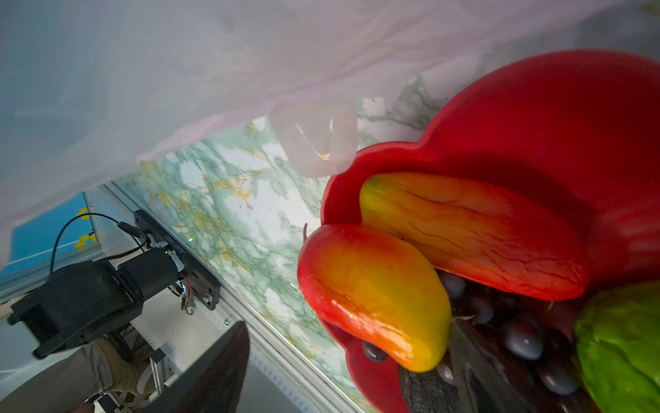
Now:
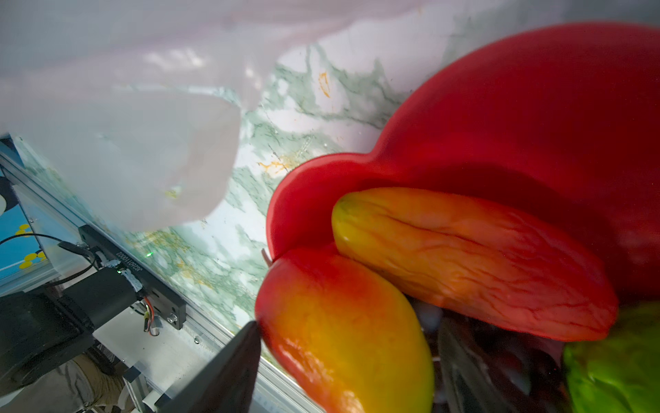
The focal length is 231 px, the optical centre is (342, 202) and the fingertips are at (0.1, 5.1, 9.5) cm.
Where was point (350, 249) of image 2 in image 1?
[377, 217]
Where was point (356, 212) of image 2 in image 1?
[383, 187]
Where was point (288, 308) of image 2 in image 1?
[333, 263]
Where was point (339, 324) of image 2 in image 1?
[377, 270]
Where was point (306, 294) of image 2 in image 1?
[346, 252]
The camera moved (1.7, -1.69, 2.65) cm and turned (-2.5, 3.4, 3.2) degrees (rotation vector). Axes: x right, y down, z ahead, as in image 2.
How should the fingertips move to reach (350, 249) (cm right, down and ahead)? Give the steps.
In image 1: (377, 217)
Lens distortion: small
With the camera's turn undone = (377, 217) rotated by (2.5, -3.4, -3.2) degrees = (364, 205)
Disparity in y = 205 - 249 = -44 px
Pixels from centre = 205 - 202 = 3 px
Depth = (focal length * move down - pixels from centre * move ahead) / disparity = (231 * (-1.69) - 3 * 2.65) / (-44) = (-390.39 - 7.95) / (-44) = -398.34 / (-44) = 9.1 cm
Right of the camera = (x - centre x) * depth / focal length = (350 - 342) * 9.1 / 231 = 0.3 cm
Down from the camera = (y - centre y) * depth / focal length = (249 - 202) * 9.1 / 231 = 1.9 cm
From the fingertips = (right, down, depth) - fingertips = (0.3, 1.9, 9.1) - (0.1, 5.1, 9.5) = (0.2, -3.2, -0.4) cm
Between the fingers? no
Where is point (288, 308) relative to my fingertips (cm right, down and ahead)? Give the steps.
In image 1: (333, 263)
Lens distortion: small
With the camera's turn undone = (333, 263) rotated by (2.5, -3.4, -3.2) degrees = (323, 253)
Disparity in y = 253 - 308 = -55 px
Pixels from centre = 253 - 202 = 51 px
Depth = (focal length * move down - pixels from centre * move ahead) / disparity = (231 * (-1.69) - 51 * 2.65) / (-55) = (-390.39 - 135.15) / (-55) = -525.54 / (-55) = 9.6 cm
Right of the camera ~ -2.2 cm
Down from the camera ~ 4.1 cm
From the fingertips = (right, down, depth) - fingertips = (-2.2, 4.1, 9.6) - (0.1, 5.1, 9.5) = (-2.3, -1.0, 0.1) cm
Between the fingers? maybe
